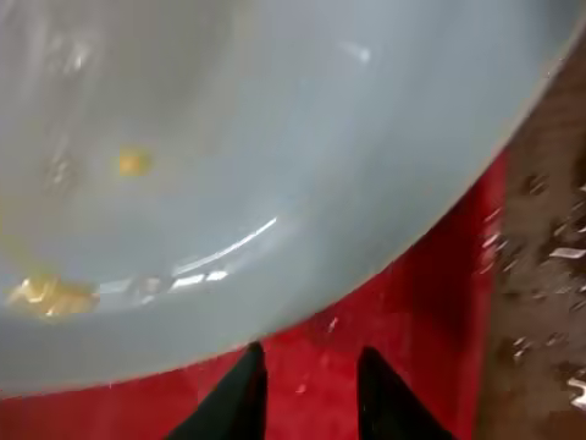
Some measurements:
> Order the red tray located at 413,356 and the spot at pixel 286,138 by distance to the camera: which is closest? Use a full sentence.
Comparing the red tray located at 413,356 with the spot at pixel 286,138, the nearer to the camera is the spot at pixel 286,138.
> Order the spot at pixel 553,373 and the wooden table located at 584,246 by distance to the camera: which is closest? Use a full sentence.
Comparing the spot at pixel 553,373 with the wooden table located at 584,246, the nearer to the camera is the wooden table located at 584,246.
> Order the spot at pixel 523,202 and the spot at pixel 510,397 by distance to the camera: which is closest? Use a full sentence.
Comparing the spot at pixel 523,202 with the spot at pixel 510,397, the nearer to the camera is the spot at pixel 523,202.
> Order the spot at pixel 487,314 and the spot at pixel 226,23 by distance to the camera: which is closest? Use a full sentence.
Comparing the spot at pixel 487,314 with the spot at pixel 226,23, the nearer to the camera is the spot at pixel 226,23.
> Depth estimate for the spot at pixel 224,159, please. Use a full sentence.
The distance from the camera to the spot at pixel 224,159 is 9.7 cm.
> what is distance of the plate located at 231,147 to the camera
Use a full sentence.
The range from the camera to the plate located at 231,147 is 9.5 cm.
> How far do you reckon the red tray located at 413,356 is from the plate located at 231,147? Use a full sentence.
Between the red tray located at 413,356 and the plate located at 231,147, the distance is 8.1 cm.
